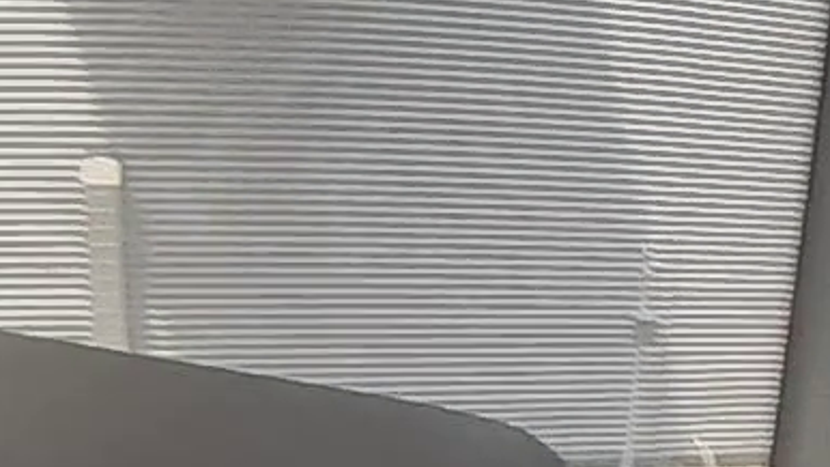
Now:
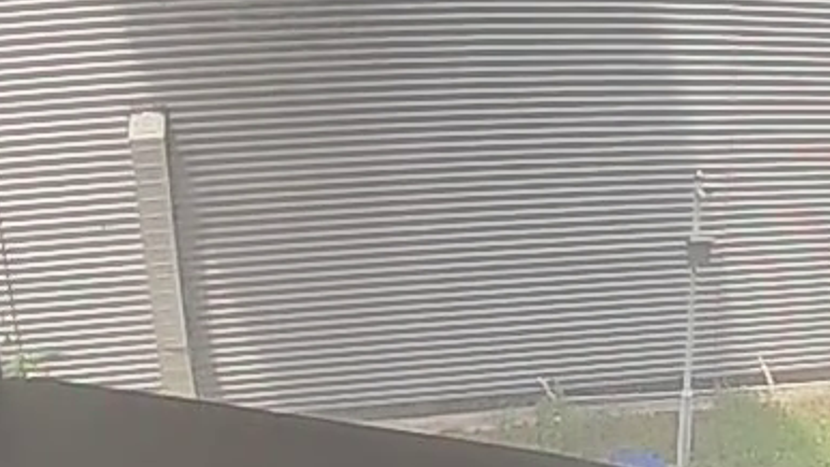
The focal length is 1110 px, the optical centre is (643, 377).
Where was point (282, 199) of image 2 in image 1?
[223, 225]
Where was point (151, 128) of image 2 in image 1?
[104, 173]
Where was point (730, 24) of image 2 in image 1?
[679, 107]
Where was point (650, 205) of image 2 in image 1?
[596, 281]
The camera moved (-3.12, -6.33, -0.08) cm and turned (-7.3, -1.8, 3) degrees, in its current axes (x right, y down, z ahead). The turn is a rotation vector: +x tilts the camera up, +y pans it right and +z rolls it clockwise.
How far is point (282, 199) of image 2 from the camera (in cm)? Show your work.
Match in image 1: (223, 225)
Lens distortion: too large to triangulate
Estimated depth ≈ 73.3 cm
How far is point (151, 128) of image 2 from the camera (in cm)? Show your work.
Match in image 1: (104, 173)
Lens distortion: too large to triangulate
Estimated depth ≈ 68.8 cm
